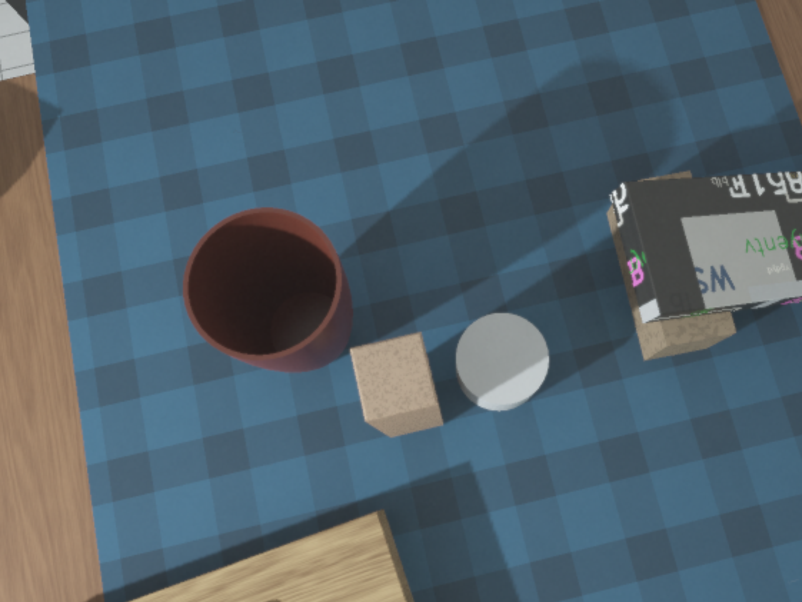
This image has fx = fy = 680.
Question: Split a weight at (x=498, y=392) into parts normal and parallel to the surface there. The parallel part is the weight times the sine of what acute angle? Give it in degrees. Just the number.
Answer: 0

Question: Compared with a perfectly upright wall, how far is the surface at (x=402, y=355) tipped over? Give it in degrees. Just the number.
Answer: 90

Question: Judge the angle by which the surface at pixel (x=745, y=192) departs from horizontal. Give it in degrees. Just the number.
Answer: 17

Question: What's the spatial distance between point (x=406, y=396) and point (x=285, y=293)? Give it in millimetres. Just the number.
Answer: 118

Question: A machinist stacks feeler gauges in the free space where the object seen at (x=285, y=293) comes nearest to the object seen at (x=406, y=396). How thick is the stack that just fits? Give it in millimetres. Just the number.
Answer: 13

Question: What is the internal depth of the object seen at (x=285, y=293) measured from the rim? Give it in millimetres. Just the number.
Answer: 78

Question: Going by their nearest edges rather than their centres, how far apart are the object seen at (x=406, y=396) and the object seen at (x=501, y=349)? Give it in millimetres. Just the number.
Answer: 12

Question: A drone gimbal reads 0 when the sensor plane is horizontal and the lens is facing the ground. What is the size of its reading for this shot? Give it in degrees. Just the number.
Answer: 16

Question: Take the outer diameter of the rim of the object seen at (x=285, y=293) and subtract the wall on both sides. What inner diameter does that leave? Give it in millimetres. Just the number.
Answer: 54

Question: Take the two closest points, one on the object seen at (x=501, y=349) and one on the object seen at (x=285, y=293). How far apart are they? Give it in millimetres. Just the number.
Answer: 47

